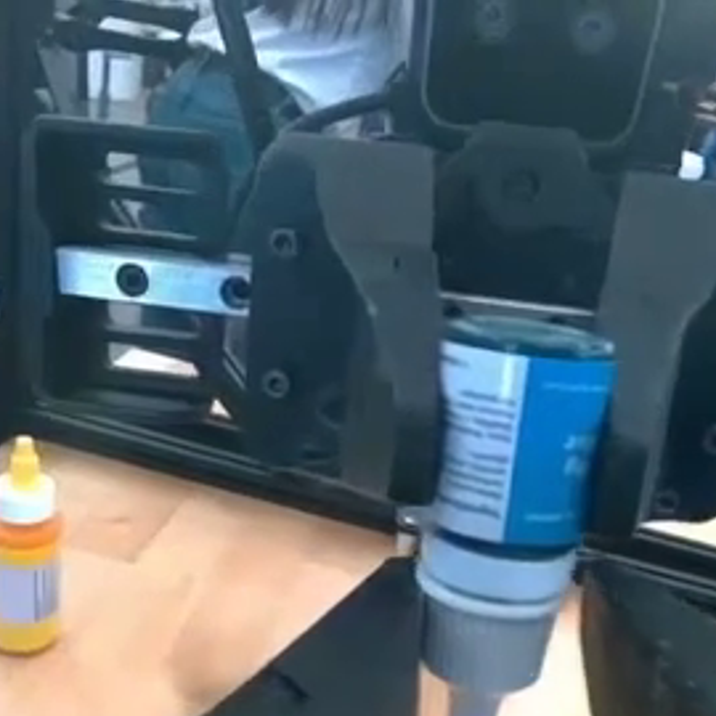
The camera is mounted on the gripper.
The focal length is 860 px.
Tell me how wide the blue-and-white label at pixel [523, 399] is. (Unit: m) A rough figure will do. 0.02 m, roughly.
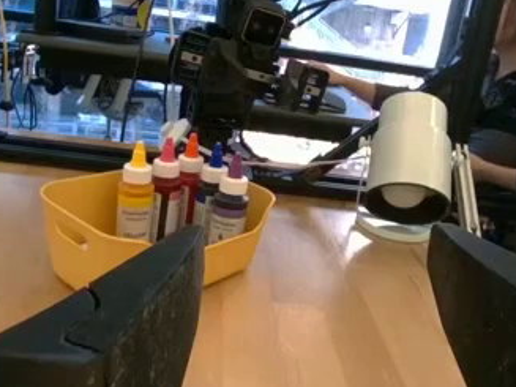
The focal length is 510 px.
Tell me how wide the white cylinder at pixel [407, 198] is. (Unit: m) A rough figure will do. 0.10 m, roughly.
